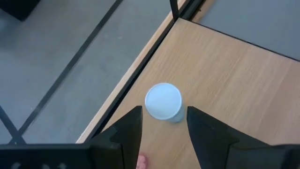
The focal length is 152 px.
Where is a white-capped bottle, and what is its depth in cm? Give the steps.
Location: (163, 102)
Edge pixels: (164, 82), (164, 120)
Size in the image = 120 - 82 = 38 px
Physical size ≈ 2.6 cm
Depth = focal length × physical size / size in the image = 152 × 2.6 / 38 = 10.4 cm
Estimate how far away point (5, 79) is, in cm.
165.5
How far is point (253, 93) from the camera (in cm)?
14.5
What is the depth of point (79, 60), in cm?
142.8
